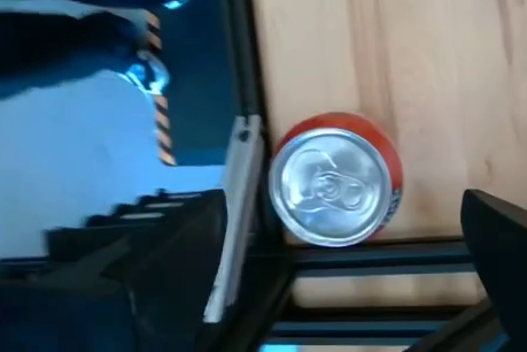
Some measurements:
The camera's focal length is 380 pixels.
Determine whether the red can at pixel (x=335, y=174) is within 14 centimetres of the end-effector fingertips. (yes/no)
Yes.

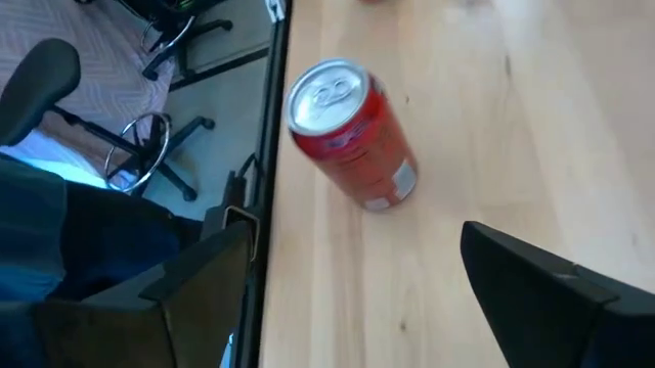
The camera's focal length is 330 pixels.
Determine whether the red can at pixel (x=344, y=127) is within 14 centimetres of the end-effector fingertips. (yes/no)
Yes.

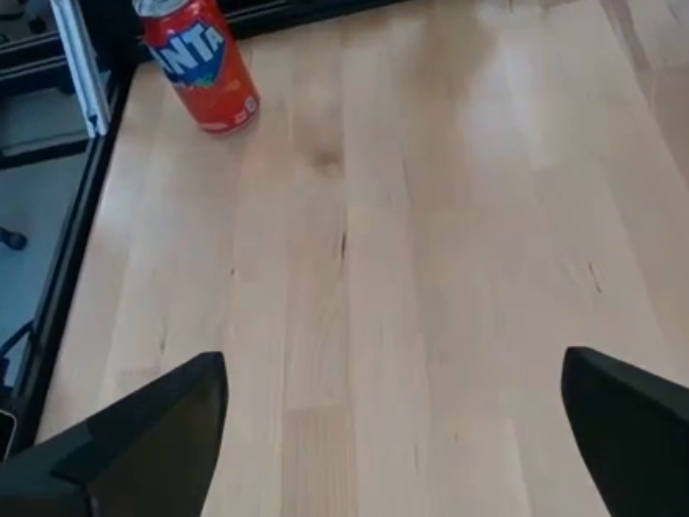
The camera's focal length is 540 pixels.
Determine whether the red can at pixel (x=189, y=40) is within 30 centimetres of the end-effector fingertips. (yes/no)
No.

